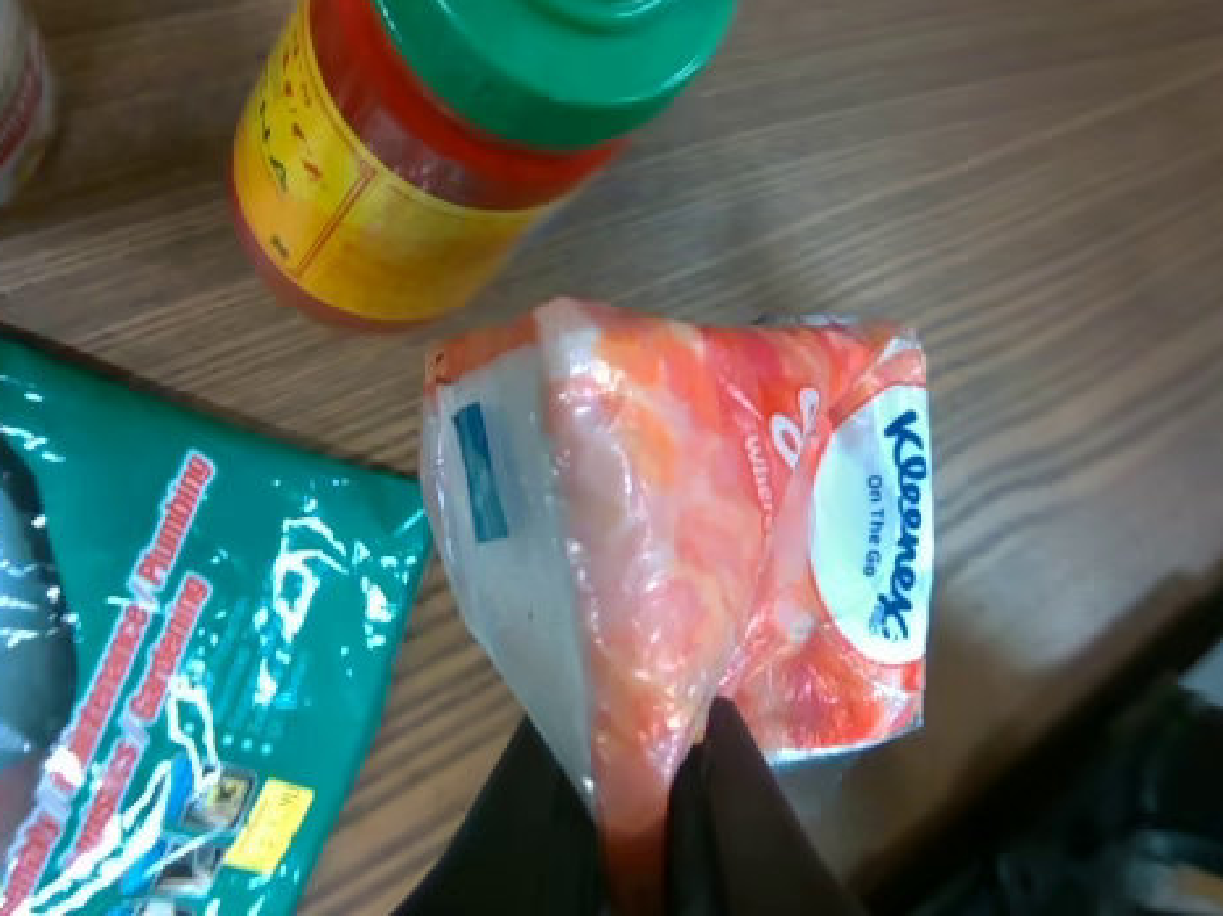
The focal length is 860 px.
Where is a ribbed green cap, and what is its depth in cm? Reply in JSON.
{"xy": [555, 53], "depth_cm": 11.7}
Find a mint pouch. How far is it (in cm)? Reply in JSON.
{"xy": [103, 578], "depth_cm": 18.6}
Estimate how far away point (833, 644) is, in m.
0.102
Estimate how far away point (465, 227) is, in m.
0.153
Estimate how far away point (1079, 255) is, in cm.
34.5
